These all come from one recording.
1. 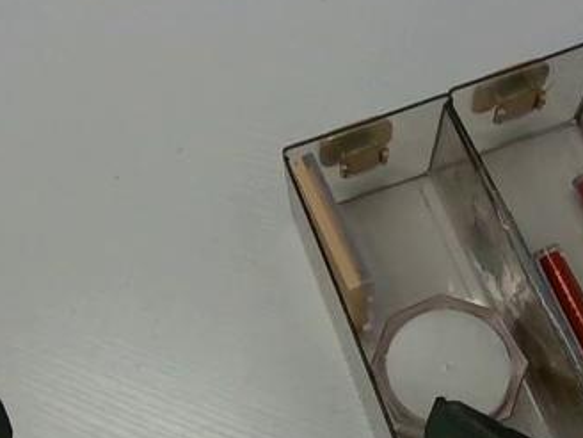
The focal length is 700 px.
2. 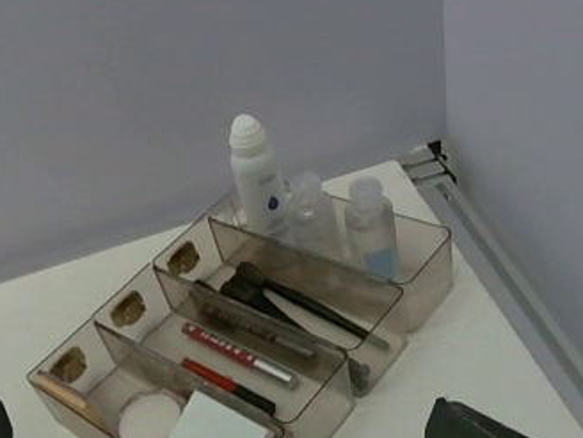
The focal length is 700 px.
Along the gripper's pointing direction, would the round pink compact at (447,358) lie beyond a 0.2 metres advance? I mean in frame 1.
No
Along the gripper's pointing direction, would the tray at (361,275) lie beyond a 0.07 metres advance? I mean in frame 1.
Yes
